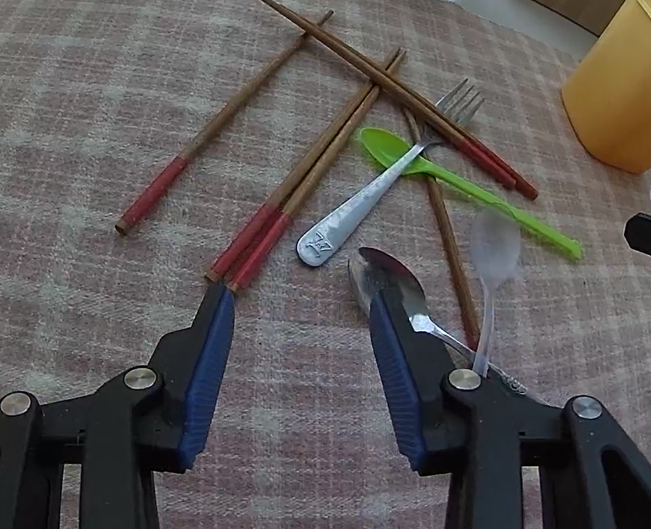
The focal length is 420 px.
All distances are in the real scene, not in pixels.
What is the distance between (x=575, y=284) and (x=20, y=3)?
43.5 cm

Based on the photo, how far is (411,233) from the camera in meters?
0.228

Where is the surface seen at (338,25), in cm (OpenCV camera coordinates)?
(1.2, -17.3, 27.5)

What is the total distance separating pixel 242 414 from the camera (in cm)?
16.9

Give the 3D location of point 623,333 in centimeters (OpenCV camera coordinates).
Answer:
(21.9, 6.1, 25.6)

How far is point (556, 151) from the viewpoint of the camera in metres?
0.303

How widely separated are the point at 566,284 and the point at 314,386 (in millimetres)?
183

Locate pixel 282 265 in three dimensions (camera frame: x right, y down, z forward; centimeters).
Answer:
(-2.0, 0.1, 19.8)

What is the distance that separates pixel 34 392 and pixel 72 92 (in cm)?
15.9

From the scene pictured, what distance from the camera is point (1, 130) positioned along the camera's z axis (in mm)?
169

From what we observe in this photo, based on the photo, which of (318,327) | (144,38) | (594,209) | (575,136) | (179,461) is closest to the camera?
(179,461)

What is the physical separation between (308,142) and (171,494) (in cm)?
19.0

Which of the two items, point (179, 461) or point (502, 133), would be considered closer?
point (179, 461)

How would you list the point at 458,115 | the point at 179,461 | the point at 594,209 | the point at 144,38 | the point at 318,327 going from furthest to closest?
1. the point at 594,209
2. the point at 458,115
3. the point at 144,38
4. the point at 318,327
5. the point at 179,461

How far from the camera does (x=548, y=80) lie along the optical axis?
34.4 centimetres

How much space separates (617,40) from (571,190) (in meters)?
0.137

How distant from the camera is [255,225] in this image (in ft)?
0.632

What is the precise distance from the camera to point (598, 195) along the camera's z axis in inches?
11.92

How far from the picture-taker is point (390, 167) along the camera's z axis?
232mm

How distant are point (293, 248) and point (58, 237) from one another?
0.369ft

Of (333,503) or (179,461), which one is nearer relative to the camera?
(179,461)

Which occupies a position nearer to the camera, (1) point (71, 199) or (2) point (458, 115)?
(1) point (71, 199)

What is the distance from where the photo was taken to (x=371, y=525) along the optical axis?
166 mm
